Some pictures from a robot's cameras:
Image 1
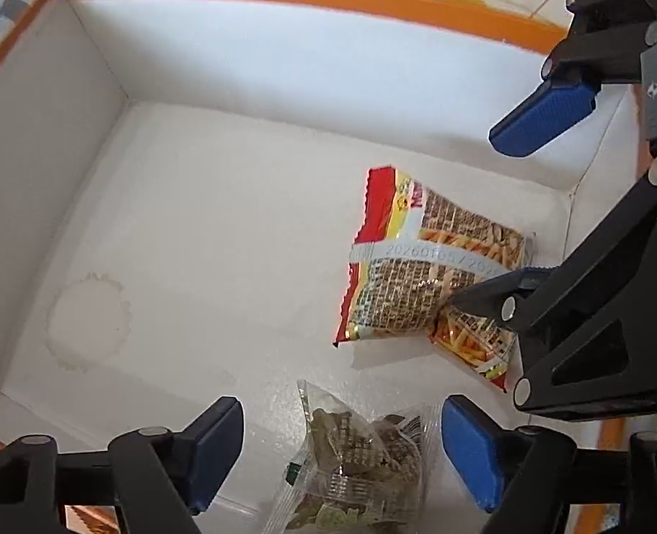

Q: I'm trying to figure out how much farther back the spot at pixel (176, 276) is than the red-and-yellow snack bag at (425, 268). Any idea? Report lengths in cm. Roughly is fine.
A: 6 cm.
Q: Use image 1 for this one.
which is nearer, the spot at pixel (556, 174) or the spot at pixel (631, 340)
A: The spot at pixel (631, 340).
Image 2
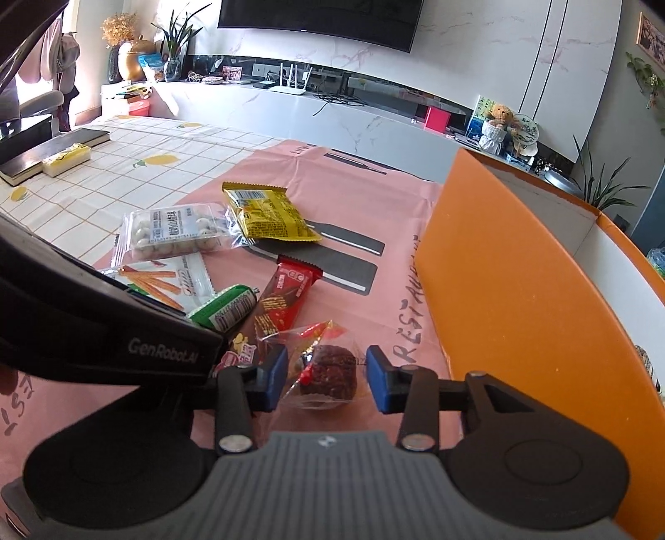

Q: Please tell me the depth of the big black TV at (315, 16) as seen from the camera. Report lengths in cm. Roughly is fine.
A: 129 cm.
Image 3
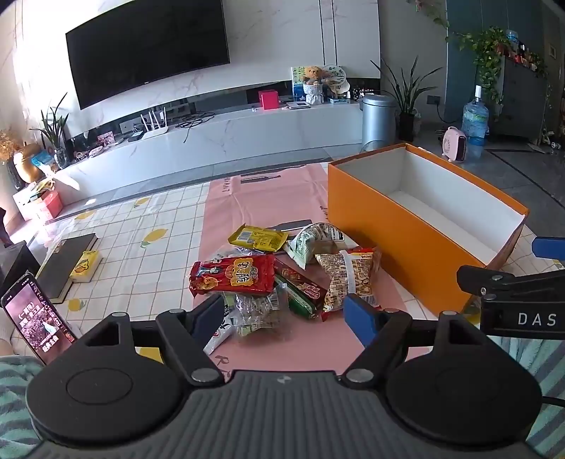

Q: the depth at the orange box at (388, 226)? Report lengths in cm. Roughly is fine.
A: 34 cm.
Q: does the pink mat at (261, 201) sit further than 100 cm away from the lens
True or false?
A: False.
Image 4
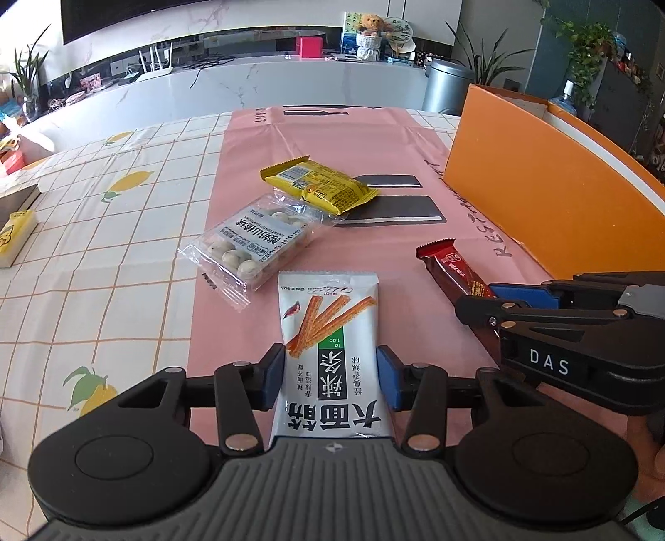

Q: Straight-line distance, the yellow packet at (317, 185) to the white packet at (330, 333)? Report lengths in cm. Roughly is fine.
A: 14 cm.
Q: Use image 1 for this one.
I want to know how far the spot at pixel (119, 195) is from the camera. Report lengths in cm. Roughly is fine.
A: 30 cm.
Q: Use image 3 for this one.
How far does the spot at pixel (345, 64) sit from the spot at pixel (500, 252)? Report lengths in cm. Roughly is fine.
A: 201 cm.
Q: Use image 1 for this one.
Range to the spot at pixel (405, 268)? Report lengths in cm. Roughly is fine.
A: 22 cm.
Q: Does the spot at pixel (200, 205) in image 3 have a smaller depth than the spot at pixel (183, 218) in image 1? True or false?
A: False.
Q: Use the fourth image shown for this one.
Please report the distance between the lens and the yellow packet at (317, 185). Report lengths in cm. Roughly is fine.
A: 25 cm.
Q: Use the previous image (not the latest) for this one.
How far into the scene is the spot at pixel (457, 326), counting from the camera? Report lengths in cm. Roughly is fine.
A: 8 cm.
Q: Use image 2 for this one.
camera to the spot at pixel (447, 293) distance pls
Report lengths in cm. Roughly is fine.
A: 22 cm.
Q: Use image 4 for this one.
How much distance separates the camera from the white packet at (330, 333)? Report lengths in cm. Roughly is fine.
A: 16 cm.
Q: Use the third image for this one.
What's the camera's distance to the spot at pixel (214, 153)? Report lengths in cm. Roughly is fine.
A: 175 cm.
